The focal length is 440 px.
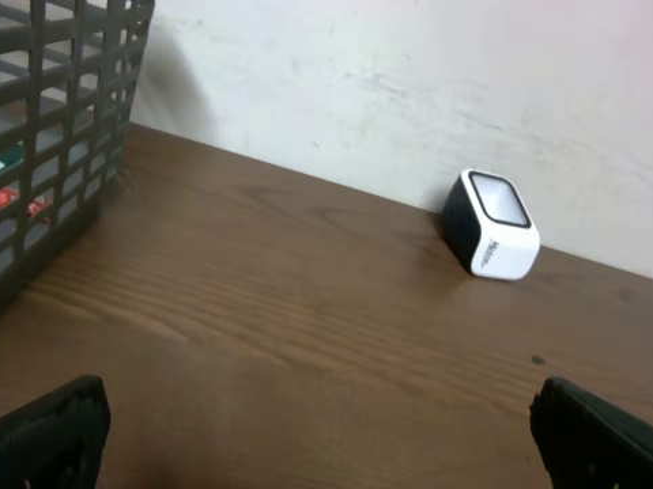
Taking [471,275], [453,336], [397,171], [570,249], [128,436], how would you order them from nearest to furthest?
[128,436]
[453,336]
[471,275]
[397,171]
[570,249]

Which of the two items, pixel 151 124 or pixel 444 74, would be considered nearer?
pixel 444 74

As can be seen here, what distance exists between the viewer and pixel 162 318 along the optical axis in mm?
321

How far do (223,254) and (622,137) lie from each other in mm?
543

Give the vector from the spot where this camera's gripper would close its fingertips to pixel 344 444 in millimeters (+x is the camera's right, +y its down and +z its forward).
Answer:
(15, 94, 187)

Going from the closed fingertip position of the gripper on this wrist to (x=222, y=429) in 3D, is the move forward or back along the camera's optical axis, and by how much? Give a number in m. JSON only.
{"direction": "forward", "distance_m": 0.169}

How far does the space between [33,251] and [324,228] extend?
0.970 feet

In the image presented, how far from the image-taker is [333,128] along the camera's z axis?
589 millimetres

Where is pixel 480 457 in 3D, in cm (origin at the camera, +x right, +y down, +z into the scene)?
(10.7, 14.8, 30.8)

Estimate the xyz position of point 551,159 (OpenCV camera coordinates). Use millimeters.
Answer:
(307, -116, 608)

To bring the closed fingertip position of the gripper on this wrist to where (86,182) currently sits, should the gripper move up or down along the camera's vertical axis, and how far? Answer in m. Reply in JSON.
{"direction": "up", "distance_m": 0.079}

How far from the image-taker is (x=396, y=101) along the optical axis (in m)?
0.57

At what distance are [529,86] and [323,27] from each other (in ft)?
0.88

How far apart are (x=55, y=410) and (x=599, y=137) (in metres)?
0.68

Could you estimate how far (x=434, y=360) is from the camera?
1.240 ft

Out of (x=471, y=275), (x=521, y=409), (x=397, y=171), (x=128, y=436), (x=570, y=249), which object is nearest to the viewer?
(x=128, y=436)

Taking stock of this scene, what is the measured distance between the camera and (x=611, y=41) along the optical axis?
530mm

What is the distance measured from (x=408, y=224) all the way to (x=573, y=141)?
0.25 metres

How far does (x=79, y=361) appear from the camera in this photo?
0.27 meters

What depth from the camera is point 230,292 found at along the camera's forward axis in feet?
1.21

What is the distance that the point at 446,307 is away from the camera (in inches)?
17.83

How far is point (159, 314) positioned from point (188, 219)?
0.14 metres

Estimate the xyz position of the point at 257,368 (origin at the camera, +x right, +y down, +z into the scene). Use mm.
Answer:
(-49, 88, 311)

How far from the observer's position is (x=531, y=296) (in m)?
0.53

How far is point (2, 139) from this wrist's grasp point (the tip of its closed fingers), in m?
0.20

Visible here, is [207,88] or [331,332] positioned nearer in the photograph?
[331,332]

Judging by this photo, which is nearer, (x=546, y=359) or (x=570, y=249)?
(x=546, y=359)
